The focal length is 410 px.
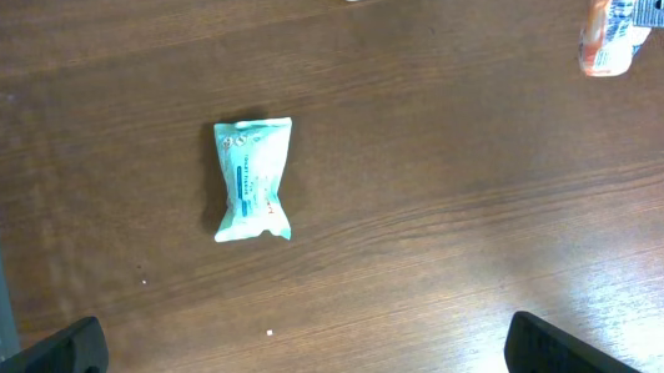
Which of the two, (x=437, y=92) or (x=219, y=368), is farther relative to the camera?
(x=437, y=92)

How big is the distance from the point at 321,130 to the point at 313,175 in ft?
0.163

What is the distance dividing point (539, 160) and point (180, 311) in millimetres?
424

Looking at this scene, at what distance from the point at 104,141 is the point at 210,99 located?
0.119 metres

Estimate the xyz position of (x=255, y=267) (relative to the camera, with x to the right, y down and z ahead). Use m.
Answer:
(-0.081, 0.085, 0.419)

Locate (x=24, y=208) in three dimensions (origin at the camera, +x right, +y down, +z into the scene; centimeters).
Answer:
(-31.6, 2.3, 39.6)

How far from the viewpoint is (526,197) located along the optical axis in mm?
461

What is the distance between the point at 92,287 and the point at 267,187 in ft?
0.683

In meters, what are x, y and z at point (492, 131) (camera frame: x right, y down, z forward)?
(0.179, -0.061, 0.464)

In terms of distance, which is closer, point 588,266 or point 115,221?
point 115,221

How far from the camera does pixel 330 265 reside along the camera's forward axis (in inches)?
16.86

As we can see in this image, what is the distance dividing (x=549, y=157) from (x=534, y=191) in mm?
43

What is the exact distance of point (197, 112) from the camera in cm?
42.8

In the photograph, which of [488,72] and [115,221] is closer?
[115,221]

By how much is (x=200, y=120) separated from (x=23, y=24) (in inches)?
8.51

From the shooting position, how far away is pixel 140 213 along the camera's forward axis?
410mm

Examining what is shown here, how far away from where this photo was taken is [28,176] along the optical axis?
1.312 ft

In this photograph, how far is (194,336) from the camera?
405 mm

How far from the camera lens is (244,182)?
384mm

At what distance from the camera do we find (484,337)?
0.440 meters

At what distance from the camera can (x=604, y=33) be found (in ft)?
0.816
